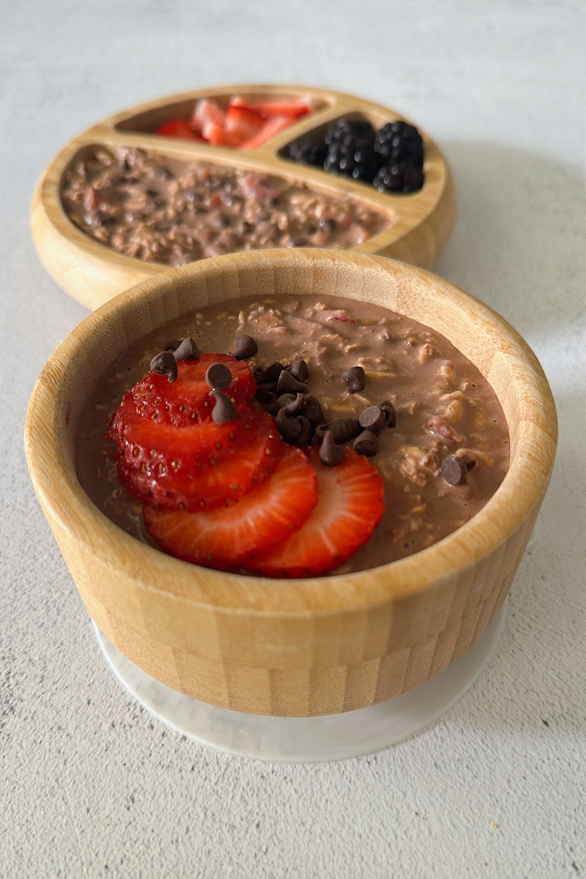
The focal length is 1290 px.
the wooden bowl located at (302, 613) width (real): 0.115 metres
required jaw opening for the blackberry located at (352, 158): 0.020 metres
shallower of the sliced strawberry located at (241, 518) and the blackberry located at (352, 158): The sliced strawberry
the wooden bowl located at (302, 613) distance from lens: 0.277 metres
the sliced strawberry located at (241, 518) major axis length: 0.039 metres
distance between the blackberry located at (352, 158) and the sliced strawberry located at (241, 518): 0.247 metres
